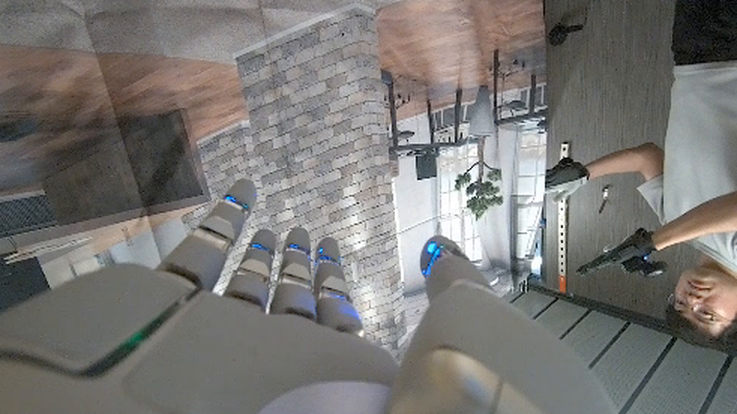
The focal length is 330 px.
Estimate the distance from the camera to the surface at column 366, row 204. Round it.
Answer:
69 centimeters.
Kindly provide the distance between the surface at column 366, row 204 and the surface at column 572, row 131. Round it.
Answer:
157 centimeters.
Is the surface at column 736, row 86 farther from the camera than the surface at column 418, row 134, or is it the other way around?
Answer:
The surface at column 736, row 86.
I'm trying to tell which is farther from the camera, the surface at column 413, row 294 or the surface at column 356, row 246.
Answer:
The surface at column 413, row 294.
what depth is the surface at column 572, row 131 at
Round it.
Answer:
179 centimeters.
